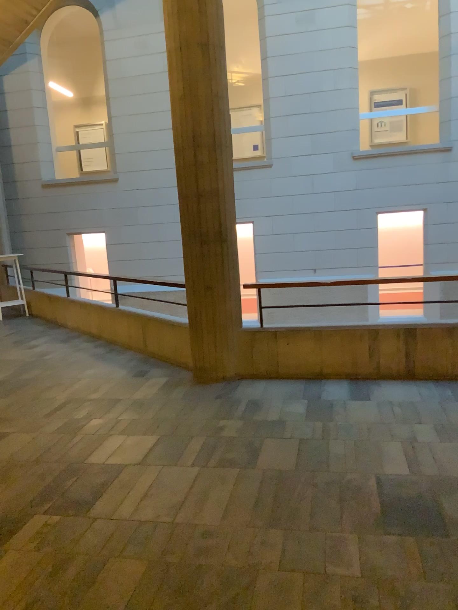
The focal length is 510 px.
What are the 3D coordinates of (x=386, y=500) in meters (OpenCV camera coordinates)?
(0.84, 1.08, 2.69)

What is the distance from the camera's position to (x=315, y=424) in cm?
375

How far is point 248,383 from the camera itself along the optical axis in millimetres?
4844

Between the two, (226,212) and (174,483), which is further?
(226,212)

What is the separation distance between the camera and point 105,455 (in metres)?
3.45

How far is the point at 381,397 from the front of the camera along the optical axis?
4184 millimetres

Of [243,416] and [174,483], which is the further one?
[243,416]

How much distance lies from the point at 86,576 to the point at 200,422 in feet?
5.79

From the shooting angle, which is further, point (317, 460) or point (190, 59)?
point (190, 59)

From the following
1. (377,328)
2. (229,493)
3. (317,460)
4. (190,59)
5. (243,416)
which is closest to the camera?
(229,493)

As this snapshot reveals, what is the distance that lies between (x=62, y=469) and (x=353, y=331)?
286cm

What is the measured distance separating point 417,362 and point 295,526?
2578mm

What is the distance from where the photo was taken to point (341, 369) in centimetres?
477

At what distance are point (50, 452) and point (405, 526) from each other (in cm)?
236

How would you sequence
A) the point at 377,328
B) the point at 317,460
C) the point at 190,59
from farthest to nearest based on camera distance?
the point at 377,328 → the point at 190,59 → the point at 317,460

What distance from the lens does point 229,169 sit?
191 inches

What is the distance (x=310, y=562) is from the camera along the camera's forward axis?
7.40ft

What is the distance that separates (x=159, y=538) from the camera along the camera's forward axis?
2490mm

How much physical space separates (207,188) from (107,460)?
8.31 ft

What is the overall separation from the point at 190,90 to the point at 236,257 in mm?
1572

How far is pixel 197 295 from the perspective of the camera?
15.7 feet

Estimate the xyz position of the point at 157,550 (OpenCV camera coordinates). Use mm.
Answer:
(-335, 1197, 2400)

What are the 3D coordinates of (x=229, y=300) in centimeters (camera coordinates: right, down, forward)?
(1, 2, 489)
